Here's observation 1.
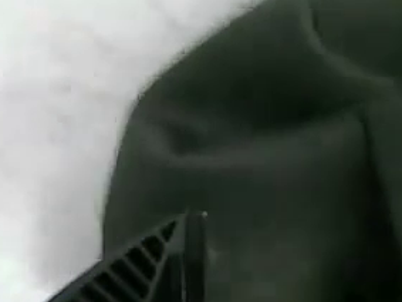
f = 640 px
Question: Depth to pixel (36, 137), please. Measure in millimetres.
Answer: around 189mm

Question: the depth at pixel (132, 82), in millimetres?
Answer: around 181mm

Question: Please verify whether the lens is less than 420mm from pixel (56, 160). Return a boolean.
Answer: true

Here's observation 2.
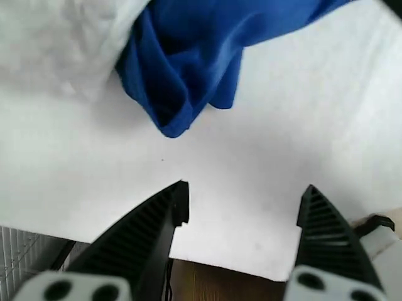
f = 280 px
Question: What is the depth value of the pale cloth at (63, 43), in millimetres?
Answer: around 138mm

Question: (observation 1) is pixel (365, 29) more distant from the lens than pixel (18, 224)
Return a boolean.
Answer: false

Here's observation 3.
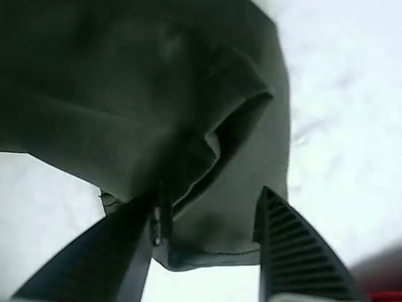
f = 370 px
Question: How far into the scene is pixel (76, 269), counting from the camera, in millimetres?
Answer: around 91mm

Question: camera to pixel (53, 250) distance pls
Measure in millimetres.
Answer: around 216mm

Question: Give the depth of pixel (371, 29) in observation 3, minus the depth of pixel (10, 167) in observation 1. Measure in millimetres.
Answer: -31mm

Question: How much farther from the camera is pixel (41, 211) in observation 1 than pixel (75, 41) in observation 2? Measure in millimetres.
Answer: 68mm

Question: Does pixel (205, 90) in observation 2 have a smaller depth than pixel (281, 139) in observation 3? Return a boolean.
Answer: true

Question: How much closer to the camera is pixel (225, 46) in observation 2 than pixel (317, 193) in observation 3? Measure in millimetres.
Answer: 77mm

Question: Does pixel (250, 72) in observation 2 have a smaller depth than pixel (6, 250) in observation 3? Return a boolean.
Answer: true

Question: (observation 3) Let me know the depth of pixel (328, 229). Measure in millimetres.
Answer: around 209mm

